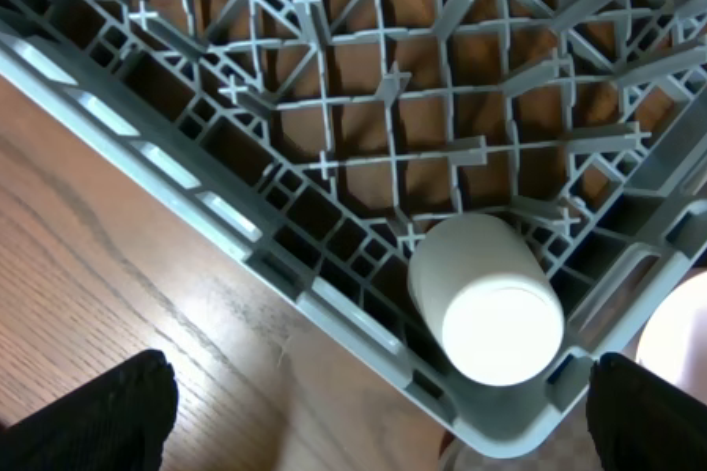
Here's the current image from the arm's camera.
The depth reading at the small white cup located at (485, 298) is 23 cm.
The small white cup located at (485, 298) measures 6 cm across.
